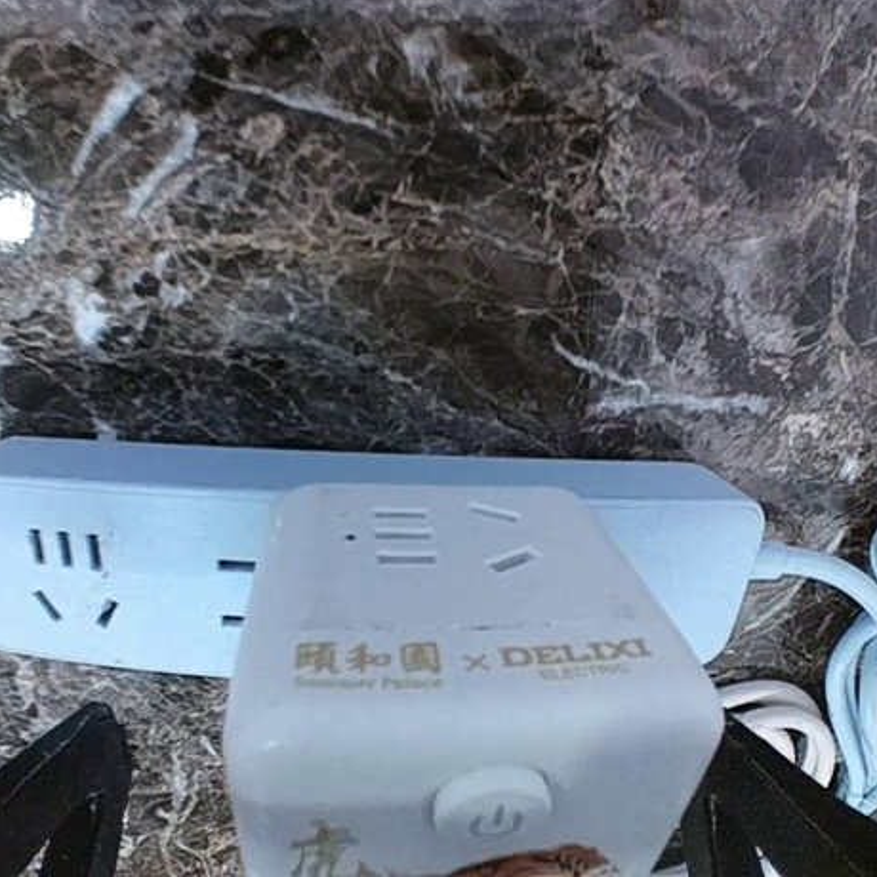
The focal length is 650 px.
- the light blue power strip at 109,553 in-plane gripper correction: Left by 57mm, up by 15mm.
- gripper approach distance the light blue power strip at 109,553: 30mm.
